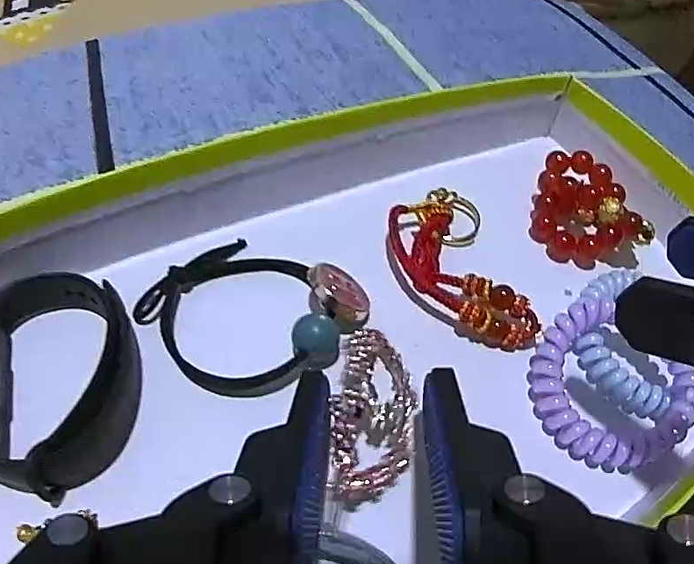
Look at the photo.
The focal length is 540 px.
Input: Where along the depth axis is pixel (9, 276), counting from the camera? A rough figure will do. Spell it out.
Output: fourteen centimetres
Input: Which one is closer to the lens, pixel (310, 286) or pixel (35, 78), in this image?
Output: pixel (310, 286)
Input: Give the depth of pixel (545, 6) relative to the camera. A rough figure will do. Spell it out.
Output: thirty-three centimetres
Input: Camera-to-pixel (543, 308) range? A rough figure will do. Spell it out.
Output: seventeen centimetres
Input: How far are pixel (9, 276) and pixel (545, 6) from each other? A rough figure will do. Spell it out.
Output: thirty-seven centimetres
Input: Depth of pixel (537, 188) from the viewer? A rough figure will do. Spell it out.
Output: twenty-one centimetres
